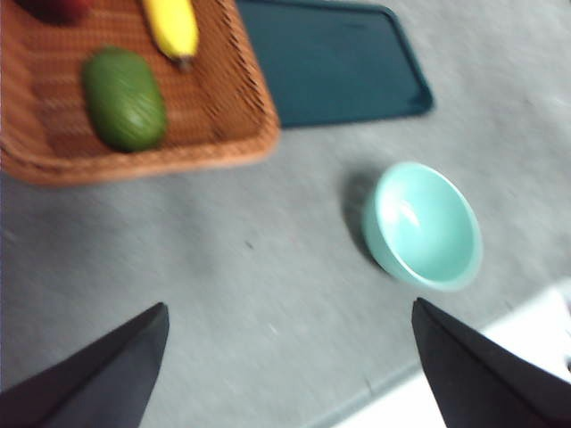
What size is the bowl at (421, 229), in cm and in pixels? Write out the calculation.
Physical size ≈ 12.4 cm
Edge pixels: (368, 200), (481, 256)
Apparent size = √((481 - 368)² + (256 - 200)²) = 126 px
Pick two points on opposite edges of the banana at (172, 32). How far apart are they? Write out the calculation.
Physical size ≈ 3.8 cm
Edge pixels: (153, 37), (198, 26)
Apparent size = √((198 - 153)² + (37 - 26)²) = 46 px
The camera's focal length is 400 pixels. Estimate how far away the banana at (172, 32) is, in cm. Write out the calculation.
Distance = focal length · physical size / apparent size = 400 · 3.8 / 46 = 33.0 cm
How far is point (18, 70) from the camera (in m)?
0.289
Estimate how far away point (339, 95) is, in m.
0.462
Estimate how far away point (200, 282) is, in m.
0.322
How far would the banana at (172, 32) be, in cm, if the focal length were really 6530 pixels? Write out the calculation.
Distance = focal length · physical size / apparent size = 6530 · 3.8 / 46 = 539.4 cm
